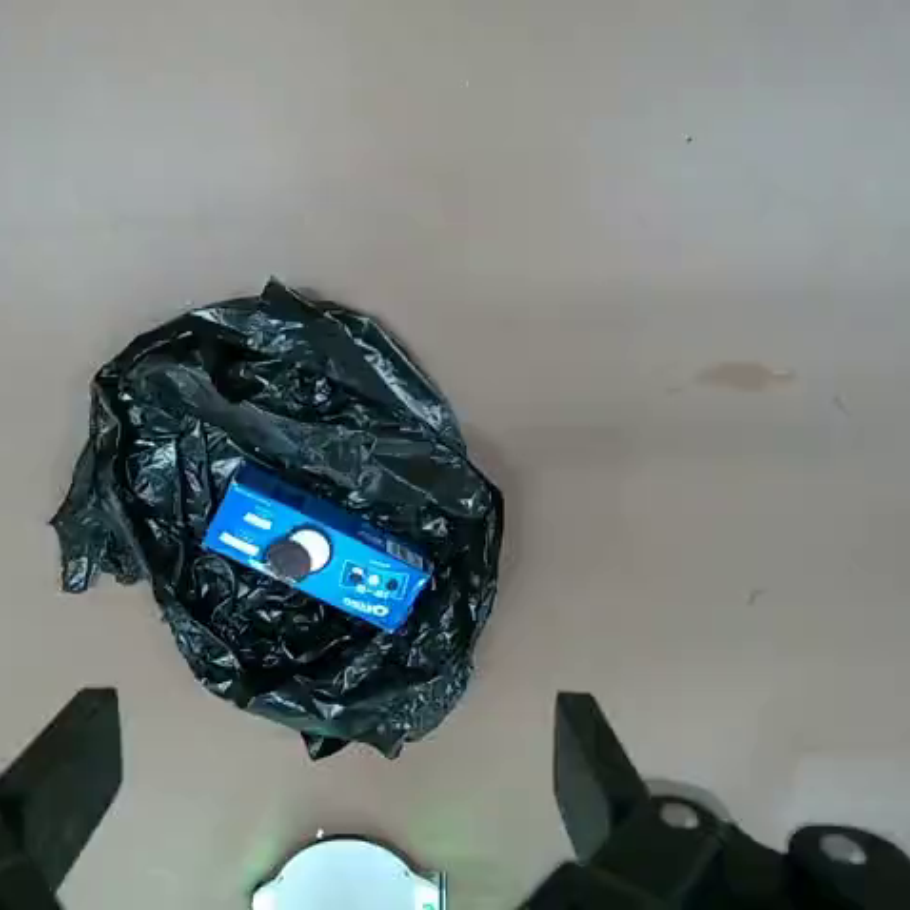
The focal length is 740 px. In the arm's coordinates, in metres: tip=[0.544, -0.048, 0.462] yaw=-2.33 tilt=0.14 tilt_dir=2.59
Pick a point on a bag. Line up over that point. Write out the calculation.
Bag: pixel (301, 377)
Going straight down, the gripper lands at: (361, 395)
Error right in the image ≈ -0.042 m
Error up in the image ≈ 0.012 m
Image right, in the arm's axes = (cos(yaw), sin(yaw)) = (cos(-2.33), sin(-2.33)) = (-0.688, -0.725)
Image up, in the arm's axes = (-sin(yaw), cos(yaw)) = (0.725, -0.688)
Move = error right × image right + error up × image up = -0.042 × (-0.688, -0.725) + 0.012 × (0.725, -0.688) = (0.038, 0.022) m
Goal = tip + move = (0.544, -0.048) + (0.038, 0.022) = (0.582, -0.026) m
Length of the move = √(0.038² + 0.022²) = 0.044 m
Lined up before moving (within 0.02 m)? 0.044 ≥ 0.02, so no
